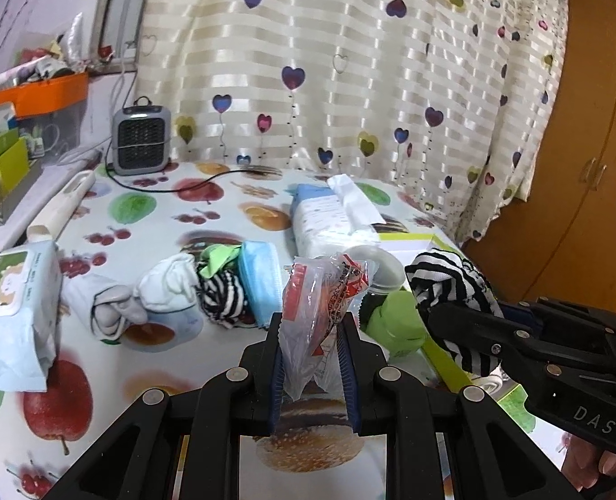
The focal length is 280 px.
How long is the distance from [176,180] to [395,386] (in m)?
0.51

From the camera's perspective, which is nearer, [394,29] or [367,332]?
[367,332]

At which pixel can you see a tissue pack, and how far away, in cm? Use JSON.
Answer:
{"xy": [328, 218], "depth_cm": 32.9}

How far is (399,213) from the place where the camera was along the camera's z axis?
0.56 m

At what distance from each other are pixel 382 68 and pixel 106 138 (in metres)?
0.78

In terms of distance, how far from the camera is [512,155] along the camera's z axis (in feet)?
2.53

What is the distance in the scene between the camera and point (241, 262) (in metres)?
0.27

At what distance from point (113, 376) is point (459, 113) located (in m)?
1.04

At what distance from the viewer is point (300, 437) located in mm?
183

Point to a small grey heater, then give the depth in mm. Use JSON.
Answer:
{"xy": [142, 139], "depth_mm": 419}

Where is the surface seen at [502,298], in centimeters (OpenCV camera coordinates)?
(81.9, 20.4, 94.7)

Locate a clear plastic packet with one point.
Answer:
[319,303]

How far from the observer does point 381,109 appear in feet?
2.25

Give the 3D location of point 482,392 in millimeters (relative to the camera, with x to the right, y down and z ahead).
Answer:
(51, 42, 62)

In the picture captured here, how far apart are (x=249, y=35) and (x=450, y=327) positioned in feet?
2.23

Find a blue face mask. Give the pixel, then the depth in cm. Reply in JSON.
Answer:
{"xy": [261, 285], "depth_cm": 25.8}

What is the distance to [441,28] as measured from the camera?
1.823ft

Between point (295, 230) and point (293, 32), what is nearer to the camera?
point (295, 230)

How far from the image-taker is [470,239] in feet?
3.60

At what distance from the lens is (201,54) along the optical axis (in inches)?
18.99

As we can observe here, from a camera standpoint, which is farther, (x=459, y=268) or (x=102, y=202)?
(x=102, y=202)
